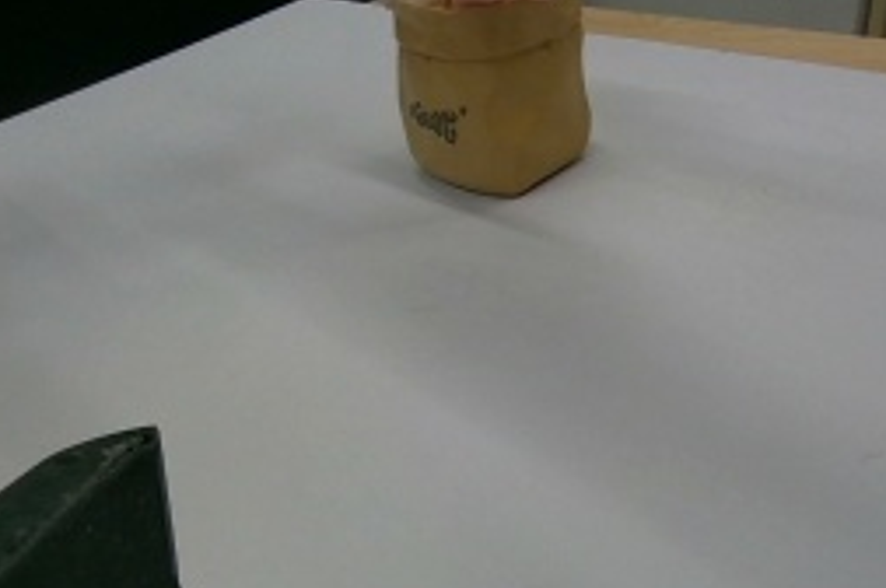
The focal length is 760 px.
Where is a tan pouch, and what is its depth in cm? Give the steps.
Pixel: (495, 113)
Opposite edges: (400, 102), (581, 85)
Span in the image = √((581 - 400)² + (102 - 85)²) = 182 px
True span ≈ 7.6 cm
Depth = focal length × true span / span in the image = 760 × 7.6 / 182 = 31.7 cm
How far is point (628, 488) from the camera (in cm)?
19.6
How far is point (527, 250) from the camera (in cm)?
28.9
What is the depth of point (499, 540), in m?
0.191
